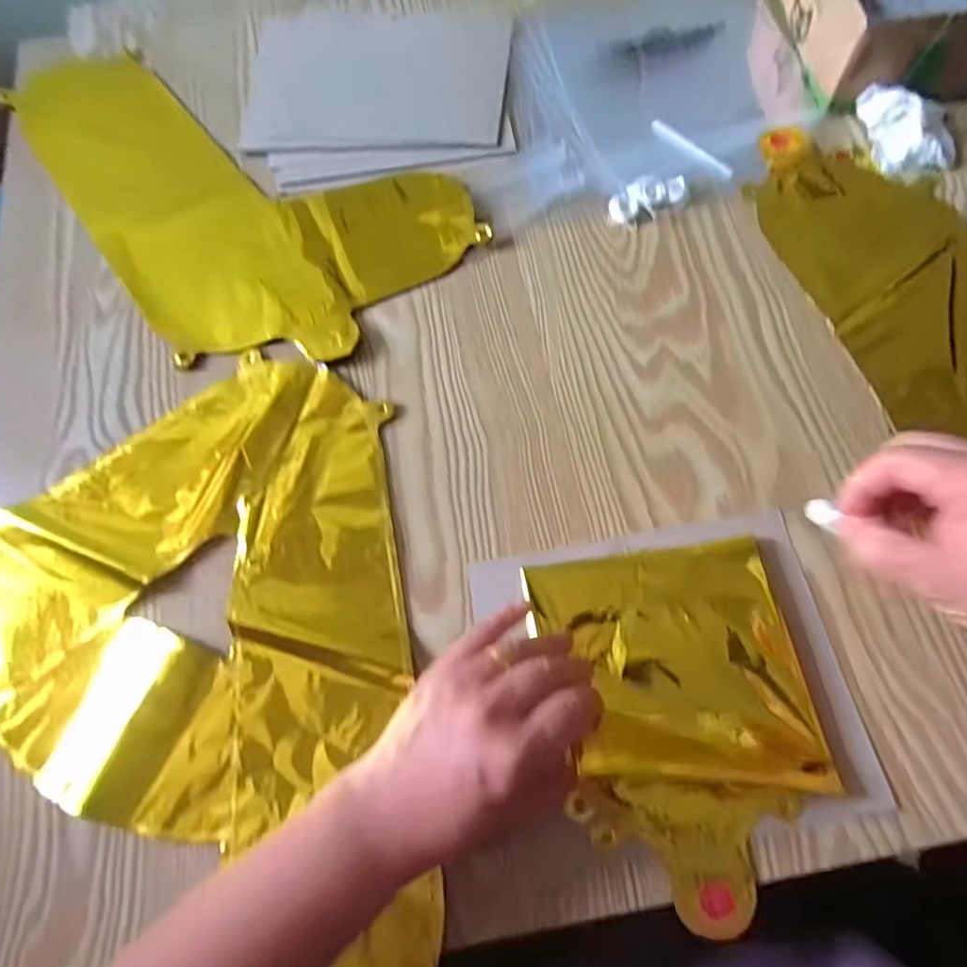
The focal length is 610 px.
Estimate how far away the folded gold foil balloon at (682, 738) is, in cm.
31.7
